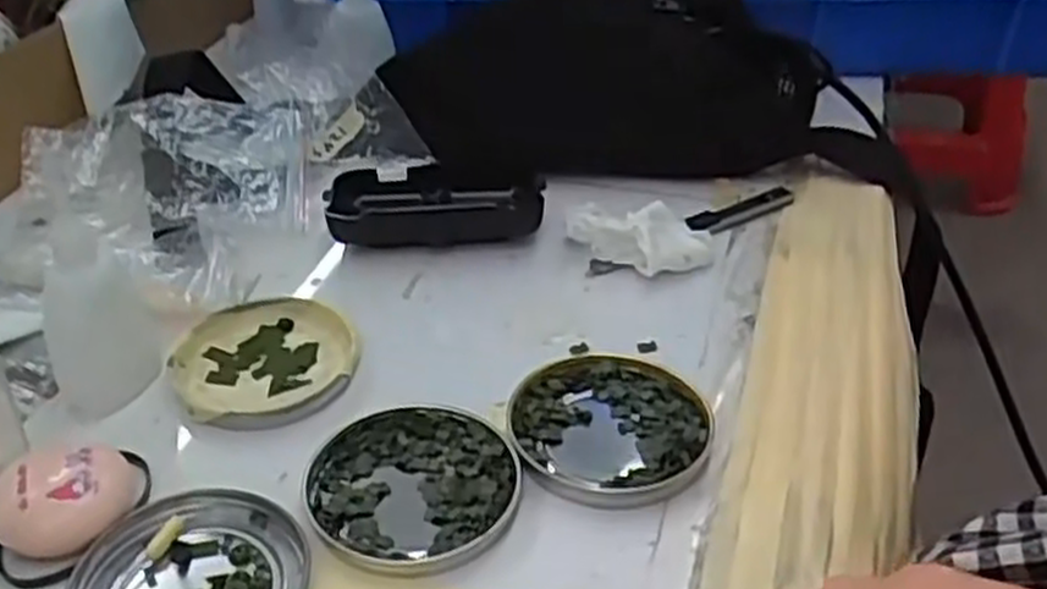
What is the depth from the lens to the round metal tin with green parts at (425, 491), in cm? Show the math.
Edges: (301, 490), (522, 490)
Real size parallel to the image plane ≈ 8.3 cm
Apparent size = 522 - 301 = 221 px
Focal length ≈ 980 px
Distance = focal length * real size / apparent size = 980 * 8.3 / 221 = 36.8 cm
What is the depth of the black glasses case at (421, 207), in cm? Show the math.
Edges: (324, 208), (543, 202)
Real size parallel to the image plane ≈ 11.7 cm
Apparent size = sqrt((543 - 324)^2 + (208 - 202)^2) = 219 px
Distance = focal length * real size / apparent size = 980 * 11.7 / 219 = 52.4 cm
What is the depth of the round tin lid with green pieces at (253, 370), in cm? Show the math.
Edges: (170, 381), (357, 335)
Real size parallel to the image plane ≈ 8.5 cm
Apparent size = sqrt((357 - 170)^2 + (381 - 335)^2) = 193 px
Distance = focal length * real size / apparent size = 980 * 8.5 / 193 = 43.2 cm
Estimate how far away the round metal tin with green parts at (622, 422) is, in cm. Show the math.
Edges: (507, 430), (714, 430)
Real size parallel to the image plane ≈ 8.2 cm
Apparent size = 714 - 507 = 207 px
Distance = focal length * real size / apparent size = 980 * 8.2 / 207 = 38.8 cm
